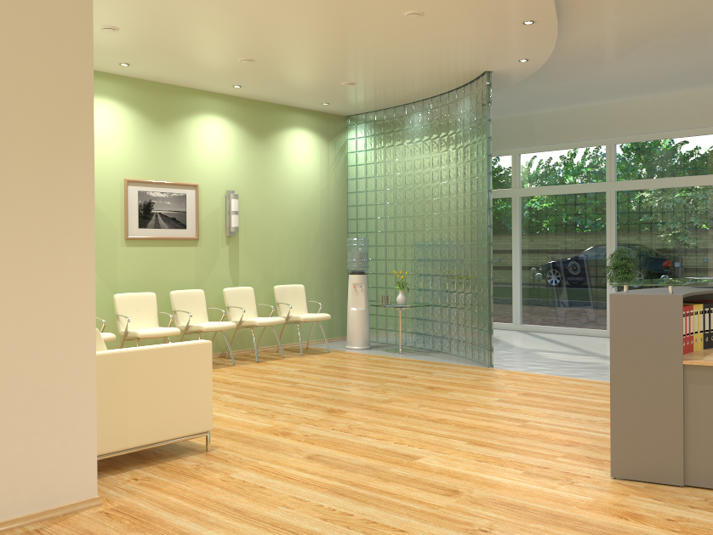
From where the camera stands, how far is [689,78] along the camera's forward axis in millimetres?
9480

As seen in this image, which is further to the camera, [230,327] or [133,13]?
[230,327]

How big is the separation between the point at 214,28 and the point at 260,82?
222 centimetres

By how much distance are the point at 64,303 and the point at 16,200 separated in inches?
22.3

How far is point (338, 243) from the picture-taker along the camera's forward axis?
36.7 ft

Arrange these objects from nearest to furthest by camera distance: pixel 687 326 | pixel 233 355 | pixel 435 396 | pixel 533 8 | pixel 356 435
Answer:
pixel 687 326
pixel 356 435
pixel 533 8
pixel 435 396
pixel 233 355

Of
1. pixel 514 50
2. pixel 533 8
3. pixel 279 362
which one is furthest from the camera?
pixel 279 362

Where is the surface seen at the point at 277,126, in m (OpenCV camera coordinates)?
(-1.07, -1.93, 10.30)

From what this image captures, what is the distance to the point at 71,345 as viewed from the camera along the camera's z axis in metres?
3.94

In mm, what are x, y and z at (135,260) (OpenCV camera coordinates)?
(-2545, -80, 8771)

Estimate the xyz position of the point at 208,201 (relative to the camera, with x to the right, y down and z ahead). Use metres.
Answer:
(-1.85, -0.83, 9.50)

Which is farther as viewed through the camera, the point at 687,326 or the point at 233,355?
the point at 233,355

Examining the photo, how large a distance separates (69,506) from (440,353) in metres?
6.36

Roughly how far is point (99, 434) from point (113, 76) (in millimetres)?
5244

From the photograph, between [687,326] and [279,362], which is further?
[279,362]

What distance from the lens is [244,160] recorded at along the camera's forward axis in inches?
390

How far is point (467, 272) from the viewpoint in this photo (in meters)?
9.17

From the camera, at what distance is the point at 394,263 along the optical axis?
10611 mm

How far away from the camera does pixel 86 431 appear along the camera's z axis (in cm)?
400

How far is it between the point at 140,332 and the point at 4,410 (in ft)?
14.2

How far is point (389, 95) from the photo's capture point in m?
9.77

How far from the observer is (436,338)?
991 cm

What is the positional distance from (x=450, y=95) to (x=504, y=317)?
4480mm
